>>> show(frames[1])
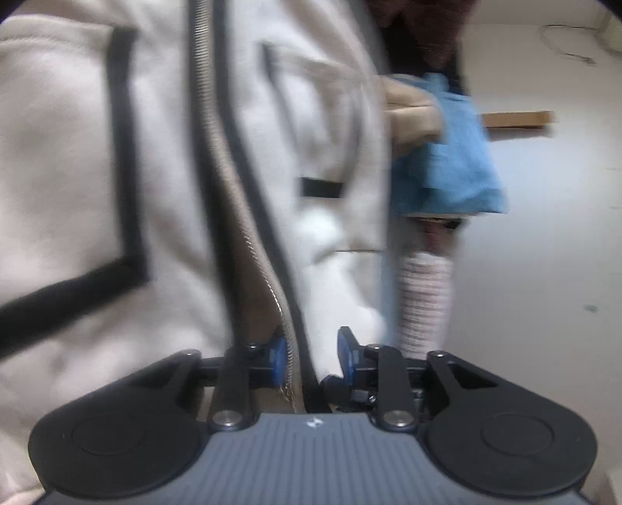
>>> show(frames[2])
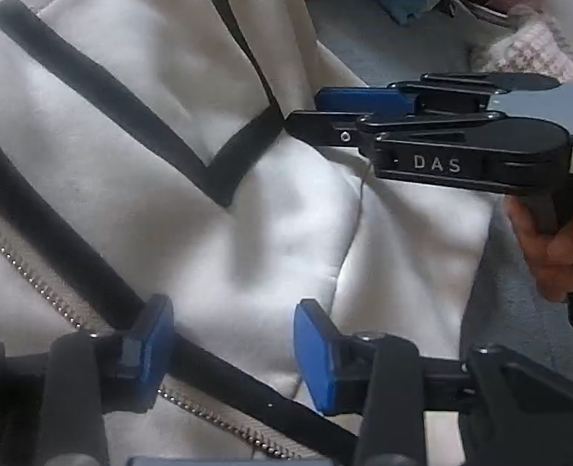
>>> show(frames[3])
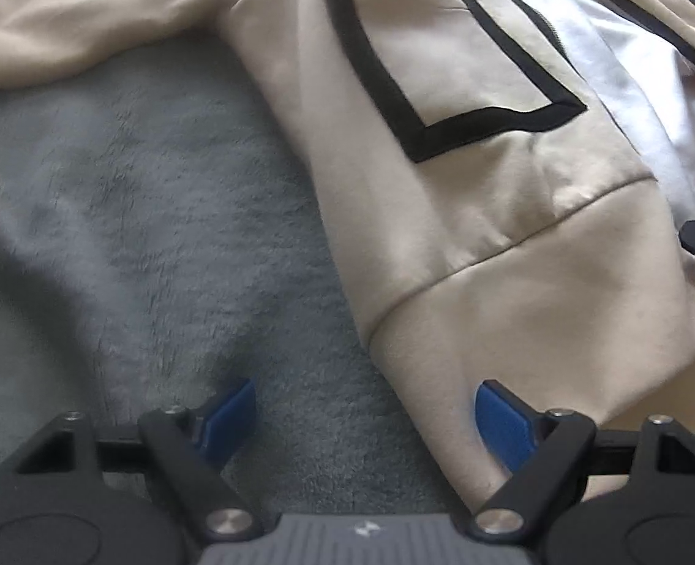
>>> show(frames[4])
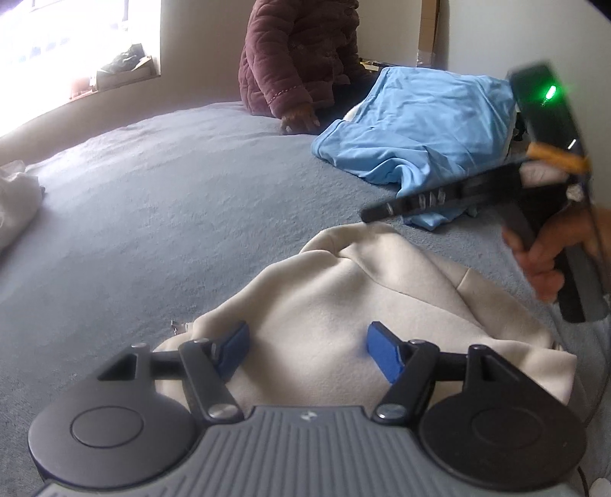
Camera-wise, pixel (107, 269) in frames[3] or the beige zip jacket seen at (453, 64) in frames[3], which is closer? Pixel (107, 269) in frames[3].
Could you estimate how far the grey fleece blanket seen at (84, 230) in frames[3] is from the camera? 6.9 inches.
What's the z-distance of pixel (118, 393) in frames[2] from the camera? 3.9 inches.
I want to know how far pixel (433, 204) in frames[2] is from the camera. 11.7 inches.
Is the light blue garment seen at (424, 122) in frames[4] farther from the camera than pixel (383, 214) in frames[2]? Yes.
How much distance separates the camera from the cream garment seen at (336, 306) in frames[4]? 6.4 inches.
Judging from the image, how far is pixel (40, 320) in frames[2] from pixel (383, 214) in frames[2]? 6.6 inches.
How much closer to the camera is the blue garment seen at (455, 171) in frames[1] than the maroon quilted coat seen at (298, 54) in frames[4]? 6.7 inches.
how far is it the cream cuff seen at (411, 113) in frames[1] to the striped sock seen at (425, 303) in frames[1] 12.6 inches.
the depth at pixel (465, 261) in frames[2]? 11.5 inches.
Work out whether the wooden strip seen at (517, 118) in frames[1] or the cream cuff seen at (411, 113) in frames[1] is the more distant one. The wooden strip.
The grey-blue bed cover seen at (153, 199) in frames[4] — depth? 13.4 inches.
